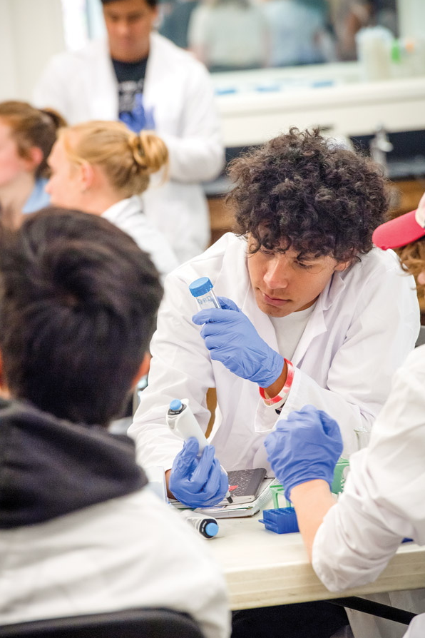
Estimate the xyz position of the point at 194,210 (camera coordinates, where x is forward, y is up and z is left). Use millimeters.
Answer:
(6687, 514, 87)

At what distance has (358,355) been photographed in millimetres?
3010

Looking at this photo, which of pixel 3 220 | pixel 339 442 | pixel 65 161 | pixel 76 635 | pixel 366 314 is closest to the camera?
pixel 76 635

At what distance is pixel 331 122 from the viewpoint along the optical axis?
871 centimetres

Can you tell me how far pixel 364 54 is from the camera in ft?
28.8

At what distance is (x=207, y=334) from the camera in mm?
2801

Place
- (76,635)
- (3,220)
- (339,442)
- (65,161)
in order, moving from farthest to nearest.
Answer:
(65,161)
(339,442)
(3,220)
(76,635)

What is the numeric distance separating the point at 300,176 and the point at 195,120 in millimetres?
3722

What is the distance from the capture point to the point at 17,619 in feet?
4.28

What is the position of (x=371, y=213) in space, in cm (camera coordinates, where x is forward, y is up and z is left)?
(298, 22, -34)

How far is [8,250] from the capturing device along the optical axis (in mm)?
1428

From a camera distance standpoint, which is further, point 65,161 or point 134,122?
point 134,122

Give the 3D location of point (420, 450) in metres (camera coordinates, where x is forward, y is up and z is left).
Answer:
(1.76, -0.16, -0.26)

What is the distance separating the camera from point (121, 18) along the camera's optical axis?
624 centimetres

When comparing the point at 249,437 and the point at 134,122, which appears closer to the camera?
the point at 249,437

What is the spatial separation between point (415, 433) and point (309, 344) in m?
1.38

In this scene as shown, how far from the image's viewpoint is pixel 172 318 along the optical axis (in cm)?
310

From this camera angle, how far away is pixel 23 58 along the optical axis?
28.6ft

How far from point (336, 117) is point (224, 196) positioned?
5584mm

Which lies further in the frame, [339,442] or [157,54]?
[157,54]

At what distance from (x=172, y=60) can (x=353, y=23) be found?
252cm

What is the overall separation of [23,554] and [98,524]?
0.08m

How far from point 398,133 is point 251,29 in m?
1.15
